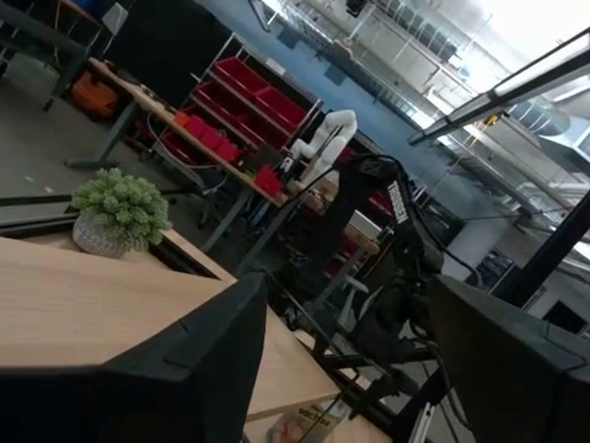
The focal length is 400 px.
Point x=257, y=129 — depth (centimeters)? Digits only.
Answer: 477.6
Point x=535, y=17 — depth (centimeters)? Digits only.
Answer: 299.3
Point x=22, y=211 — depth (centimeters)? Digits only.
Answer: 239.9
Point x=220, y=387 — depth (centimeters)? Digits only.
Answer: 7.0
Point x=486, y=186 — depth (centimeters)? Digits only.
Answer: 498.5
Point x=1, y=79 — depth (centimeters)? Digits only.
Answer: 400.2
